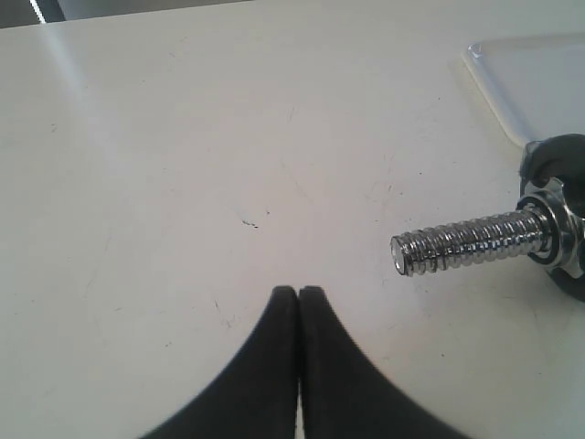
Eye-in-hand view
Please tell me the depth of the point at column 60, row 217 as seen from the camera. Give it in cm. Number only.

32.9

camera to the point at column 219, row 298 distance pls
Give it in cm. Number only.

26.2

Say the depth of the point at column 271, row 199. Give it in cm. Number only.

32.8

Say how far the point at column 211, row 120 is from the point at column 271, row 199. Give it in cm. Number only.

13.5

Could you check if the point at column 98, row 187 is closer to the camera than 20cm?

No

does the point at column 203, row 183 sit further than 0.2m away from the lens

Yes

